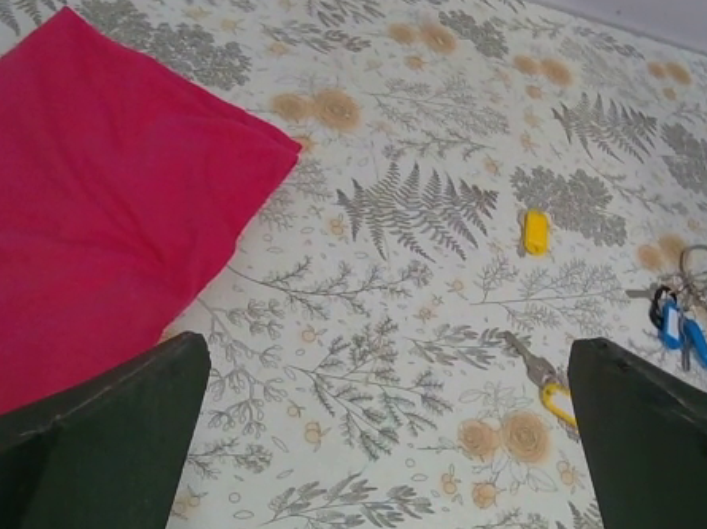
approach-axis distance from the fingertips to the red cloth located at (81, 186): 21.5 cm
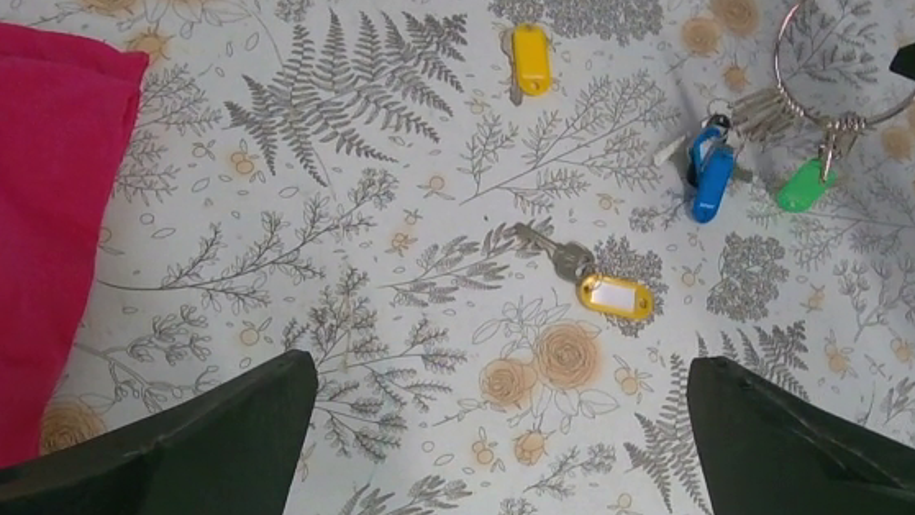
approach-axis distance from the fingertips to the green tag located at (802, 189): 23.9 cm
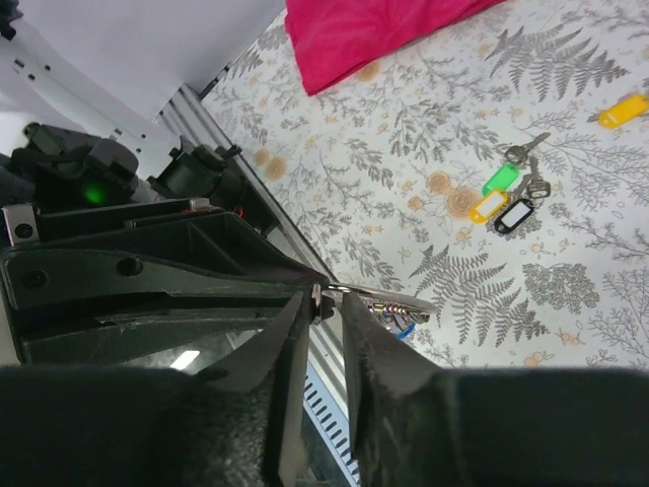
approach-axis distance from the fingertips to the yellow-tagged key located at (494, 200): 25.5 cm
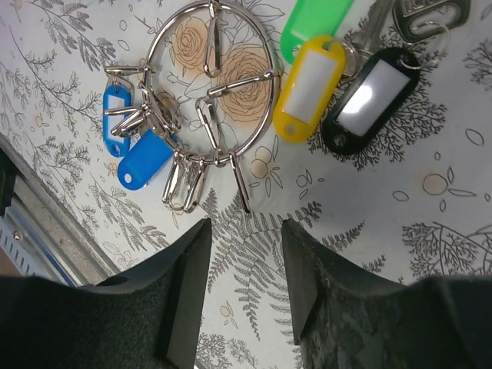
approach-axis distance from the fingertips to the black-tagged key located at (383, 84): 2.8 cm
